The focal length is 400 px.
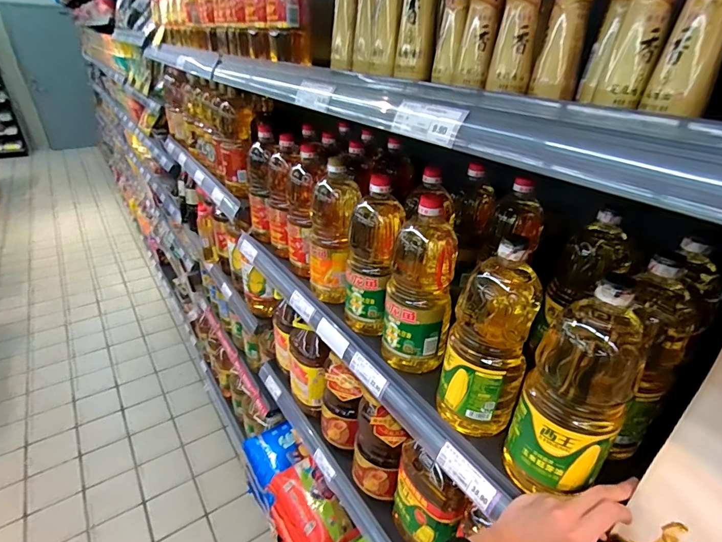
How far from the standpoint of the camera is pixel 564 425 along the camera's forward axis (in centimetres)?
43.6

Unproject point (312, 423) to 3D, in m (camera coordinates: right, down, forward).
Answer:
(-0.135, 0.433, 1.126)

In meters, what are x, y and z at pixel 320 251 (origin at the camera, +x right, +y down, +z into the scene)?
(-0.079, -0.037, 0.807)

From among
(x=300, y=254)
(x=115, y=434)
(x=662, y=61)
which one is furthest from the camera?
(x=115, y=434)

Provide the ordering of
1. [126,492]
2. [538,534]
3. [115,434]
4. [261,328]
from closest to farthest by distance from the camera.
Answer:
[538,534] < [261,328] < [126,492] < [115,434]

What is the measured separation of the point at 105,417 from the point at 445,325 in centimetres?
210.3

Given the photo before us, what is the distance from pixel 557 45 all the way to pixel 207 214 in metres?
1.313

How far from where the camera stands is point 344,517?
40.74 inches

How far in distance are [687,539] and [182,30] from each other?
63.80 inches

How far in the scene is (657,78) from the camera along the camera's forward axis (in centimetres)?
32.1

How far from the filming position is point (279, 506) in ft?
3.897

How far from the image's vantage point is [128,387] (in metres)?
2.220

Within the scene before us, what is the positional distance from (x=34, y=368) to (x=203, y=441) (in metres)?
1.077

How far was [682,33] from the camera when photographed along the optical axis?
1.000 feet

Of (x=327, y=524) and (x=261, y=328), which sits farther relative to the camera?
(x=261, y=328)

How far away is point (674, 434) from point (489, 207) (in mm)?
519

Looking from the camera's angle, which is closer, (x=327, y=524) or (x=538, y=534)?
(x=538, y=534)

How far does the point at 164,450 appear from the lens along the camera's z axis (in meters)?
1.905

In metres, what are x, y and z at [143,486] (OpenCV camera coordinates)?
(-0.939, 0.938, 1.751)

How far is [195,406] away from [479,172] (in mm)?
1957

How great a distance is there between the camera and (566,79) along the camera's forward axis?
1.323ft

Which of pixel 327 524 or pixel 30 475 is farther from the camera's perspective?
pixel 30 475

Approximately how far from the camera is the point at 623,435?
50.4 cm
